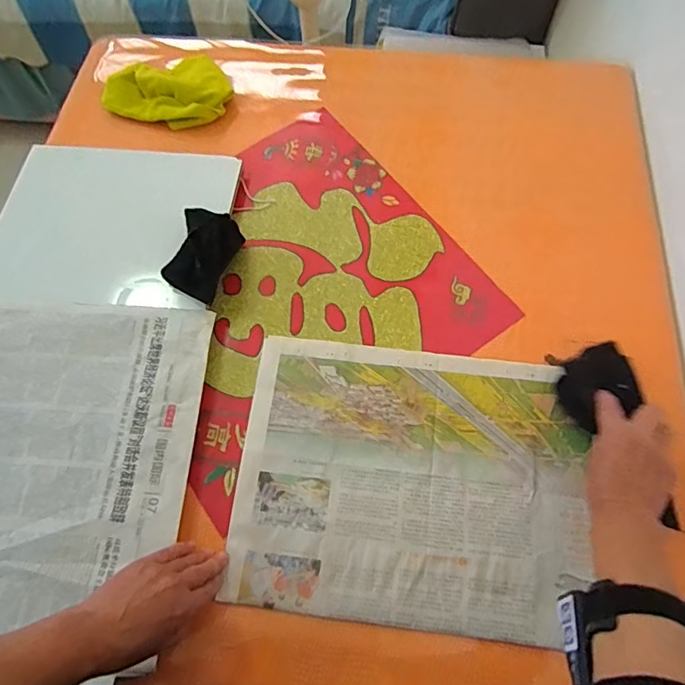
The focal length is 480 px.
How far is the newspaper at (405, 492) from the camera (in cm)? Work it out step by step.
Opposite edges: (238, 469), (588, 517)
Physical size ≈ 36.4 cm
Size in pixels = sqrt((588 - 238)^2 + (517 - 469)^2) = 353 px
Depth = focal length * physical size / size in pixels = 480 * 36.4 / 353 = 49.5 cm
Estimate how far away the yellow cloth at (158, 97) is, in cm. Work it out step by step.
Opposite edges: (102, 103), (232, 86)
Physical size ≈ 19.1 cm
Size in pixels = sqrt((232 - 102)^2 + (103 - 86)^2) = 131 px
Depth = focal length * physical size / size in pixels = 480 * 19.1 / 131 = 70.0 cm
